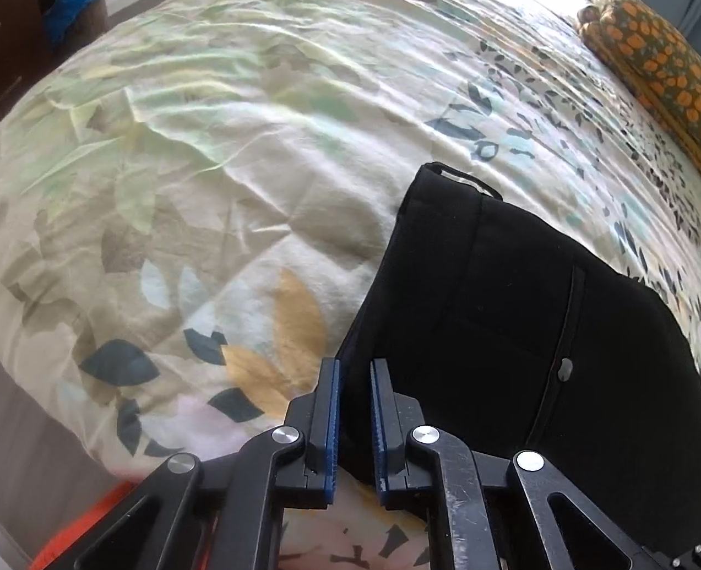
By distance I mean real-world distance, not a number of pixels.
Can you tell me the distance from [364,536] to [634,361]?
0.177 m

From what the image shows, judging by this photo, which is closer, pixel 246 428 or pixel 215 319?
pixel 246 428

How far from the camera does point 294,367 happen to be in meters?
0.154

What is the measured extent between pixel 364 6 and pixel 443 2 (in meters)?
0.189

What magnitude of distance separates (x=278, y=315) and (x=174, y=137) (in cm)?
14.8

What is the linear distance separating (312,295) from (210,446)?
8.9 centimetres

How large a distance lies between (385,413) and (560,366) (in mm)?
111

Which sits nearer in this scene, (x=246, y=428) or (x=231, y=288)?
(x=246, y=428)

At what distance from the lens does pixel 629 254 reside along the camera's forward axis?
272mm

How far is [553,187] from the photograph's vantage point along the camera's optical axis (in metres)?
0.268

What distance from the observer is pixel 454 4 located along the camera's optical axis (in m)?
0.421

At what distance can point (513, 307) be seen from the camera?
0.471 feet

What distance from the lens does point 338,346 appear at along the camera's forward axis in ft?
0.539

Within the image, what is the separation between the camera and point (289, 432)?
0.076 m

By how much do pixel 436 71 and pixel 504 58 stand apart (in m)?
0.167

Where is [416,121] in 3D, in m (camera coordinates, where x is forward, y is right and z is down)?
(0.256, 0.054, -0.135)

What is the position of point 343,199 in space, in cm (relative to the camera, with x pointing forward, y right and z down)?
(20.1, -0.4, -5.2)

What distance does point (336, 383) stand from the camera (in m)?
0.099

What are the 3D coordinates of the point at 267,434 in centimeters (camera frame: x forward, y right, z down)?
(7.5, -2.0, 3.6)

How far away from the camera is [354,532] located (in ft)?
0.411

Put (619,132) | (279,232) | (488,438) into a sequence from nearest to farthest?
1. (488,438)
2. (279,232)
3. (619,132)

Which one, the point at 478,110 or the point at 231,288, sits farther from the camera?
the point at 478,110

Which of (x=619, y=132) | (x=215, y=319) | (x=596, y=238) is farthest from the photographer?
(x=619, y=132)
